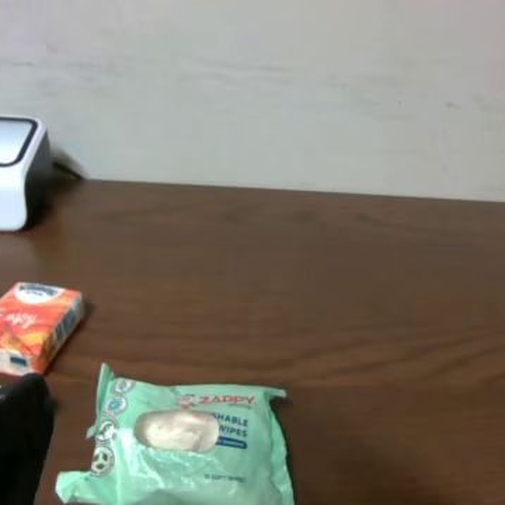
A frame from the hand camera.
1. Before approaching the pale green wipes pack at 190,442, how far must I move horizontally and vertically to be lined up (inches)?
left: 1.8 inches; down: 4.6 inches
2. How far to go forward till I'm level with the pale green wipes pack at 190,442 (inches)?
3.9 inches
